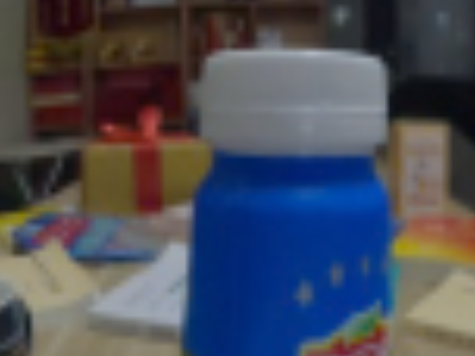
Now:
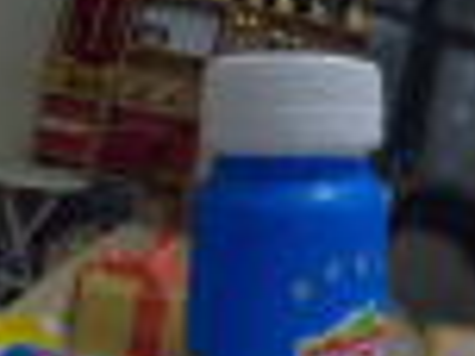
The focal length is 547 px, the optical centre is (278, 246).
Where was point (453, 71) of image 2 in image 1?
out of view
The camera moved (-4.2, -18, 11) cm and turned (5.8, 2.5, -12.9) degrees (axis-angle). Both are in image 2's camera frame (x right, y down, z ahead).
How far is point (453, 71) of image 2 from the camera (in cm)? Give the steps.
Same point in image 1: out of view, so can't triangulate
Depth: about 332.8 cm
